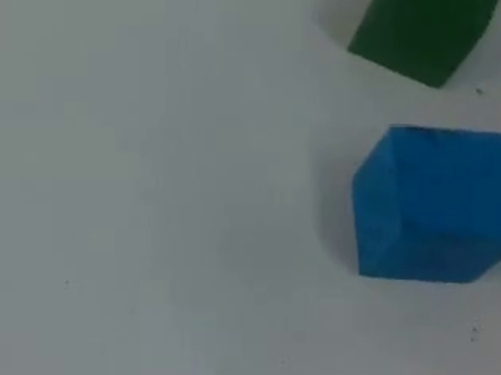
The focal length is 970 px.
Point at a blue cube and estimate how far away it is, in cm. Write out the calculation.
Location: (436, 205)
Edge pixels: (438, 129), (438, 282)
Size in pixels = 282 - 129 = 153 px
Physical size ≈ 6.6 cm
Distance = focal length * physical size / size in pixels = 970 * 6.6 / 153 = 41.8 cm
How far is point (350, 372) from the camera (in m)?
0.409
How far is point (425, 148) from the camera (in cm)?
40.1
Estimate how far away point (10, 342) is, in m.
0.399
